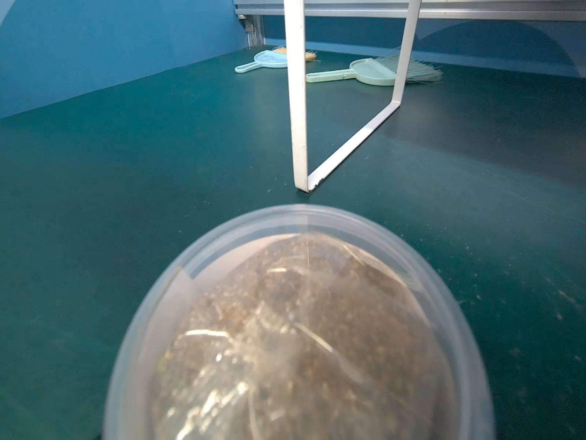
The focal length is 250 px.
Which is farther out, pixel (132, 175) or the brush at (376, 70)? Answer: the brush at (376, 70)
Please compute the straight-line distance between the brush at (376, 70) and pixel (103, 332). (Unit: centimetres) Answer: 45.8 cm
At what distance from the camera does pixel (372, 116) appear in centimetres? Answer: 30.7 cm
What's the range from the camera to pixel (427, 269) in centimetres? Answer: 13.9 cm
